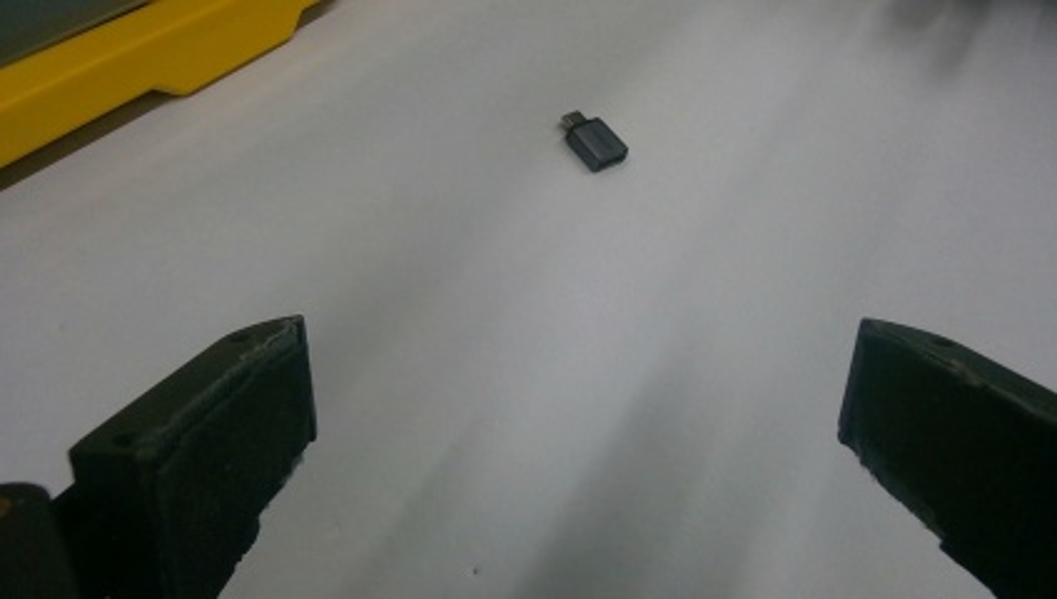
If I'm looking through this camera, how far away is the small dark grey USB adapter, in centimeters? It's roughly 19.4 centimeters from the lens.
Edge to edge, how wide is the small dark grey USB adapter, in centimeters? 1.5 centimeters, roughly.
